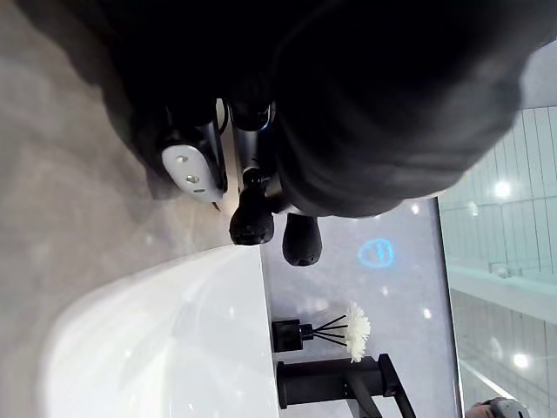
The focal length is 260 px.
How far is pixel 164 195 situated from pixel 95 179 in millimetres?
37

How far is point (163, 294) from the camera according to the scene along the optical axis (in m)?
0.134

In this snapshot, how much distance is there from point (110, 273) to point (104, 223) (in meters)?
0.026

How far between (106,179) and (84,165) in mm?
11

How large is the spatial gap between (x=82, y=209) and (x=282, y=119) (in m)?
0.073

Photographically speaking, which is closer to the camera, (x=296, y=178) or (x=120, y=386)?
(x=296, y=178)

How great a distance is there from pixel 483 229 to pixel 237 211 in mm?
454

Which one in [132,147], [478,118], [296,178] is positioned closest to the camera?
[478,118]

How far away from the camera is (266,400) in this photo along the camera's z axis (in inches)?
11.32

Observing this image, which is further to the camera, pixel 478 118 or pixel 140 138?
pixel 140 138

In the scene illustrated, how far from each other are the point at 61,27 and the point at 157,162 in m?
0.051

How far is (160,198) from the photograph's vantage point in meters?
0.118

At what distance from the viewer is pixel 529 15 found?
39mm

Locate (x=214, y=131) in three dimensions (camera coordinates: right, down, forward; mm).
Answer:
(-26, -31, 95)

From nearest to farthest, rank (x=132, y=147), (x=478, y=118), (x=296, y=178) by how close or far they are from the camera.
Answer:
(x=478, y=118), (x=296, y=178), (x=132, y=147)

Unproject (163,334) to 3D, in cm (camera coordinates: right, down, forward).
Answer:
(-7.2, 6.8, 15.4)

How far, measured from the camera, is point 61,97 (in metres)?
0.065

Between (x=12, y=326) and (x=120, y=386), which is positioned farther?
(x=120, y=386)

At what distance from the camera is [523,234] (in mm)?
422

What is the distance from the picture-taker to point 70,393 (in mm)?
78

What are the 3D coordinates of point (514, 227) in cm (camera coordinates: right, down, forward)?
(36.5, 1.5, 42.2)

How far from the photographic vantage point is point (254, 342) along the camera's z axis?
28.8 centimetres

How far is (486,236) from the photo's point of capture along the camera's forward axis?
1.375 feet
